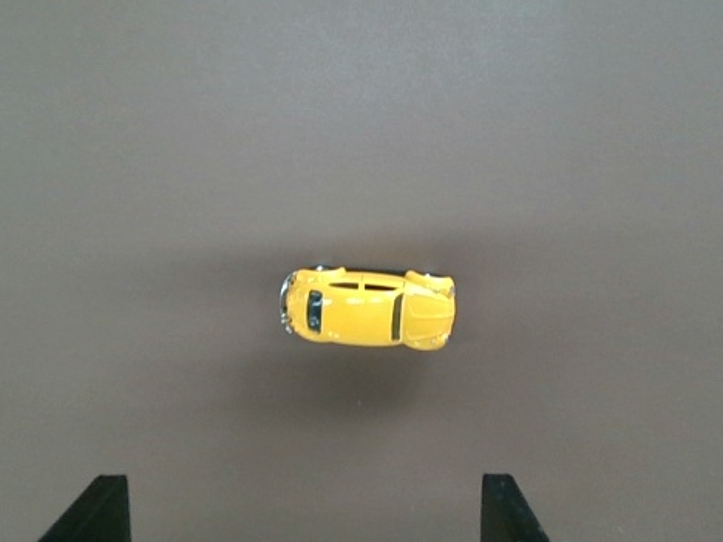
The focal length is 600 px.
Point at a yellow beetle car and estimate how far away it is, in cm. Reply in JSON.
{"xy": [331, 304], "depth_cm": 35.5}
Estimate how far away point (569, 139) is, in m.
0.362
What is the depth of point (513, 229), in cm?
37.4
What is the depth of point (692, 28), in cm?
34.7
